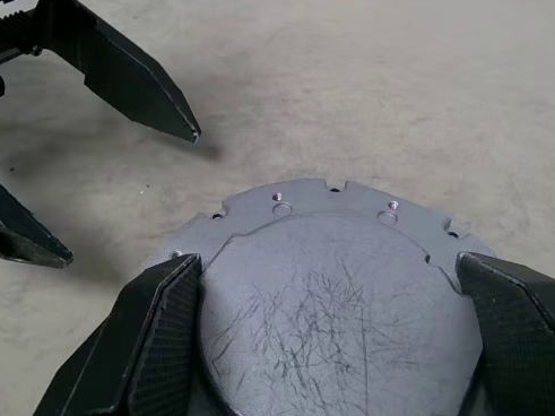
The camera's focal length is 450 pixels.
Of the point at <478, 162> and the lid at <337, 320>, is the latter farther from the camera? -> No.
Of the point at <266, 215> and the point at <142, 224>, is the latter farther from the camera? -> Yes.
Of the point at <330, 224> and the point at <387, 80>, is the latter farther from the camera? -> Yes.
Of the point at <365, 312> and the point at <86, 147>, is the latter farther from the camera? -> Yes.
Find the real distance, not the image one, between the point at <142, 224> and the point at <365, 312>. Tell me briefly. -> ~3.5 inches
